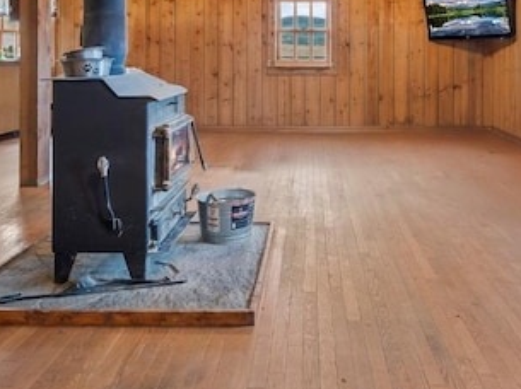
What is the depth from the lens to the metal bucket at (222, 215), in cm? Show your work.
Opposite edges: (198, 214), (254, 214)
Actual span parallel to the image plane ≈ 30.3 cm
Span in pixels = 254 − 198 = 56 px
Focal length ≈ 660 px
Depth = focal length × actual span / span in pixels = 660 × 30.3 / 56 = 357.1 cm
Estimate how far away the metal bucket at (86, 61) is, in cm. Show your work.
Opposite edges: (61, 62), (113, 60)
Actual span parallel to the image plane ≈ 21.9 cm
Span in pixels = √((113 − 61)² + (62 − 60)²) = 52 px
Depth = focal length × actual span / span in pixels = 660 × 21.9 / 52 = 278.0 cm
